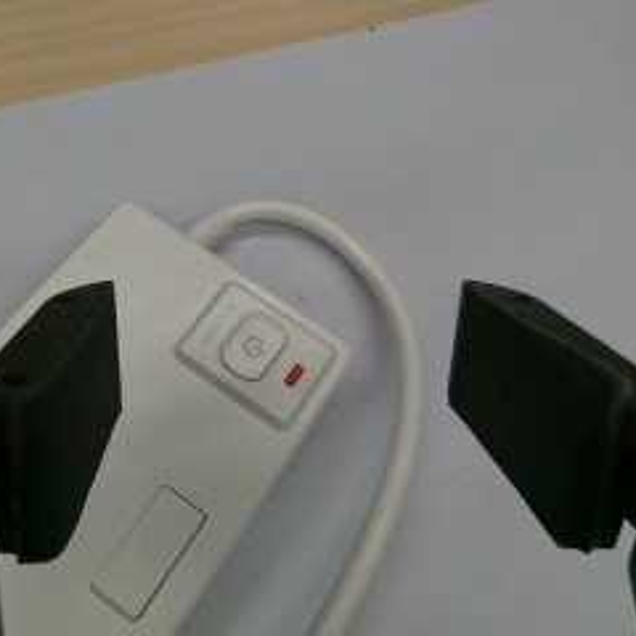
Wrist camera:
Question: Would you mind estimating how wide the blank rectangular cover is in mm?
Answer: ~13 mm

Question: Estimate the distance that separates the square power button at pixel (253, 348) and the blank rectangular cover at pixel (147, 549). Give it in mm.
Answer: ~58 mm

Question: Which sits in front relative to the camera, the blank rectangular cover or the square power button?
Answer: The blank rectangular cover

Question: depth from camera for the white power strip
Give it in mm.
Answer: ~152 mm

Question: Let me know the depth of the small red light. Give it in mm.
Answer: ~159 mm

